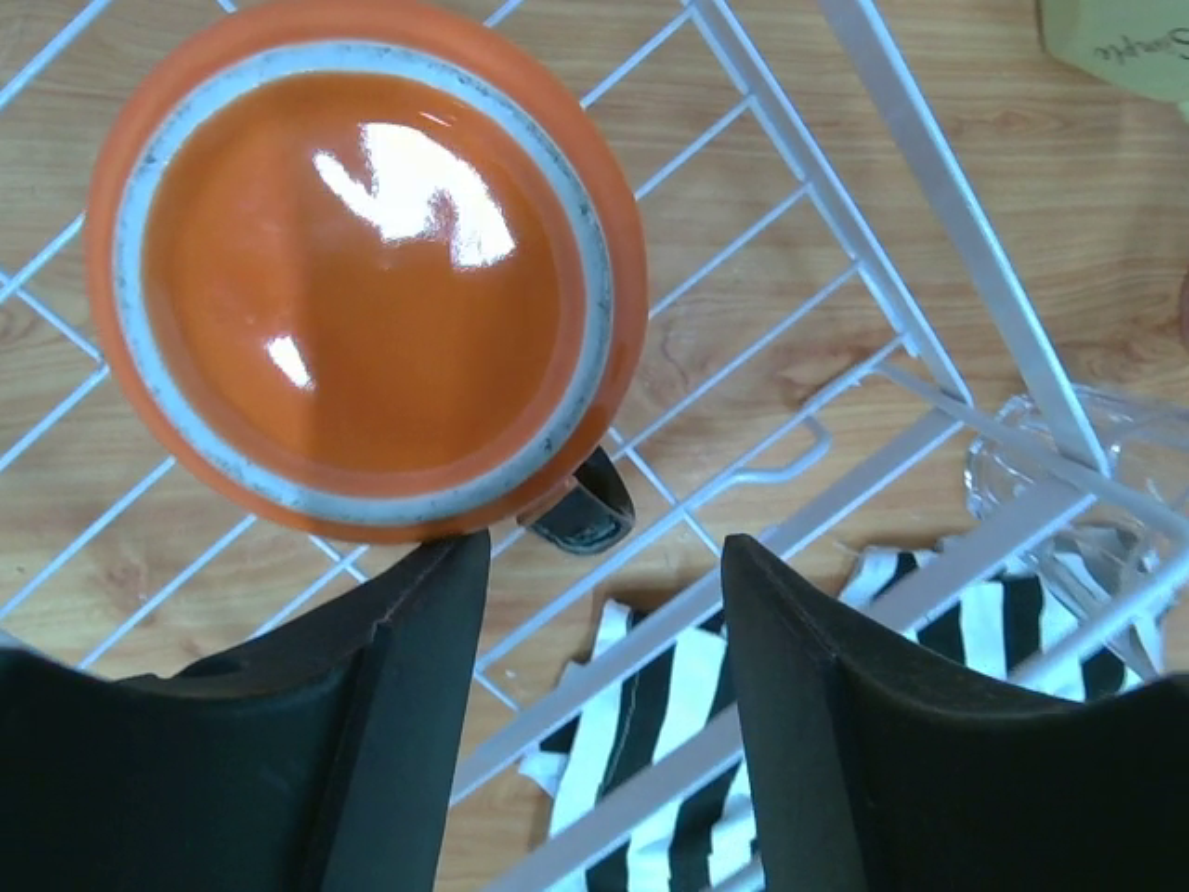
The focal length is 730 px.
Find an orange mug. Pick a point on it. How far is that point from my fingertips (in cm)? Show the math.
Where the fingertips would meet: at (602, 543), depth ≈ 14.9 cm
Orange mug: at (366, 270), depth ≈ 10.6 cm
Ahead = object depth - fingertip depth = 10.6 - 14.9 = -4.3 cm
Right of the fingertips ≈ -3.4 cm
Down from the fingertips ≈ -4.5 cm
Distance = √(ahead² + right² + down²) = √((-4.3)² + (-3.4)² + (-4.5)²) = 7.1 cm
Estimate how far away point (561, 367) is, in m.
0.112
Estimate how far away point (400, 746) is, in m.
0.093
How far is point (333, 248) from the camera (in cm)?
10.4
